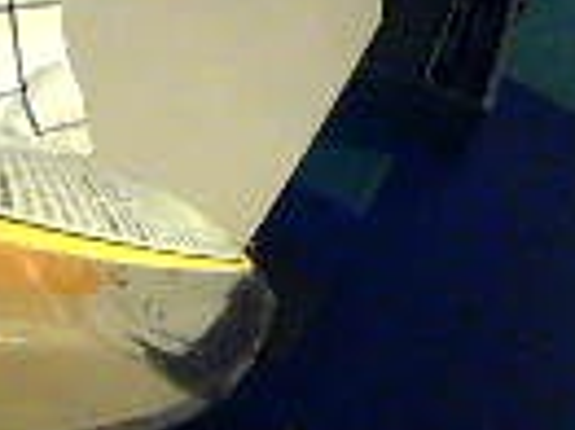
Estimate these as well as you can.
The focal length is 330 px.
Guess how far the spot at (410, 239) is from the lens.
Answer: 149.2 centimeters
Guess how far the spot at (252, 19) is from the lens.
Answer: 32.4 centimeters
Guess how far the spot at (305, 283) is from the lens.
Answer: 164.5 centimeters
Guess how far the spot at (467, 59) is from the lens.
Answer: 135.5 centimeters
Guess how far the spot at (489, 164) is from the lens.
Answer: 139.4 centimeters
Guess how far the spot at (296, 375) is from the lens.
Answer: 152.6 centimeters
